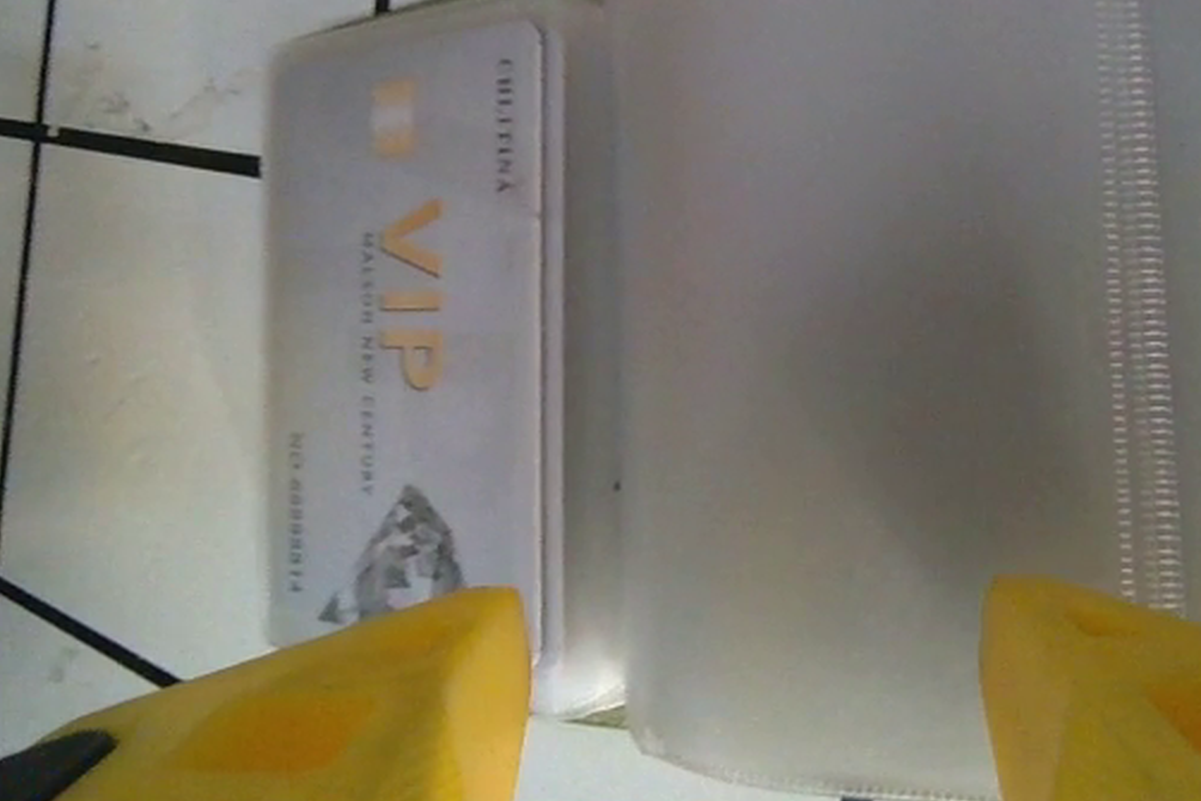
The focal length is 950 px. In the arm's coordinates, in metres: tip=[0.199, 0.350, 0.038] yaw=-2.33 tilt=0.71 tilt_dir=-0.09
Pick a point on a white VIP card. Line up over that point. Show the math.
White VIP card: pixel (419, 395)
Spot straight below the gripper: (815, 598)
Gap right in the picture ~ -0.059 m
Gap up in the picture ~ 0.023 m
Picture right, in the arm's axes = (cos(yaw), sin(yaw)) = (cos(-2.33), sin(-2.33)) = (-0.688, -0.725)
Picture up, in the arm's axes = (-sin(yaw), cos(yaw)) = (0.725, -0.688)
Move = gap right * picture right + gap up * picture up = -0.059 * (-0.688, -0.725) + 0.023 * (0.725, -0.688) = (0.057, 0.027) m
Goal = tip + move = (0.199, 0.350) + (0.057, 0.027) = (0.256, 0.377) m
Distance to move = sqrt(0.057**2 + 0.027**2) = 0.063 m
Lined up already (within 0.02 m)? 0.063 >= 0.02, so no
